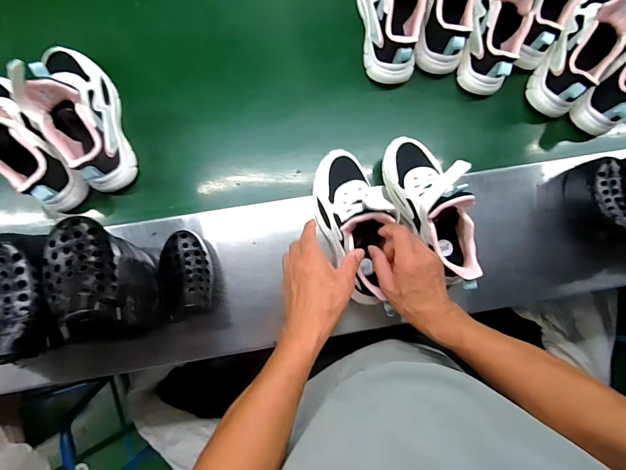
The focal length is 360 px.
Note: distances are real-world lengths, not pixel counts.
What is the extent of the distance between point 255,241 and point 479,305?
0.398 m

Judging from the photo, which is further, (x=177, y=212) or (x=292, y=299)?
(x=177, y=212)

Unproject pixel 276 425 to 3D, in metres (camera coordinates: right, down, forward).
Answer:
(-0.036, 0.185, 0.352)

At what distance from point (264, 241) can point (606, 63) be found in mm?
627

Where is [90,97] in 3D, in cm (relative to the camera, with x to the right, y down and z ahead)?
(-35.0, -21.7, 56.0)

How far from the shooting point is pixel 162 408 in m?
1.121

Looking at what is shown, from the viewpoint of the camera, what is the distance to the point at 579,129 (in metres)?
0.655

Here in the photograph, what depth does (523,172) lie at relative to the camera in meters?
0.631

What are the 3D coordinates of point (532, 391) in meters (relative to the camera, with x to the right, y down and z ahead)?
(0.217, 0.154, 0.355)

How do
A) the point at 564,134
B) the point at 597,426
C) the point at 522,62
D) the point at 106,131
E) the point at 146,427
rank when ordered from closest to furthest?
the point at 597,426 < the point at 106,131 < the point at 522,62 < the point at 564,134 < the point at 146,427

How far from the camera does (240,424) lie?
13.60 inches

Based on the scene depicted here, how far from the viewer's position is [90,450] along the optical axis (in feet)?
4.185

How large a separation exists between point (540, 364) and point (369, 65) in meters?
0.521

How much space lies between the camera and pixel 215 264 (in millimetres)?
591

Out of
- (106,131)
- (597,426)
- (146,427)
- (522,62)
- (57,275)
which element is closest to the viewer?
(597,426)

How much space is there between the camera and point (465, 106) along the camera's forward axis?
2.192 feet

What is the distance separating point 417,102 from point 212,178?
40.1cm

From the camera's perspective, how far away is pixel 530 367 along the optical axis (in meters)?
0.364

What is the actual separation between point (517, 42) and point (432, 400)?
57.5 cm

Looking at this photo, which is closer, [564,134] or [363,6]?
[363,6]

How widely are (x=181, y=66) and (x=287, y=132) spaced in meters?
0.224

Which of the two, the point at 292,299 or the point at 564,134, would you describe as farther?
the point at 564,134

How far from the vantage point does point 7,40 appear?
0.605 meters
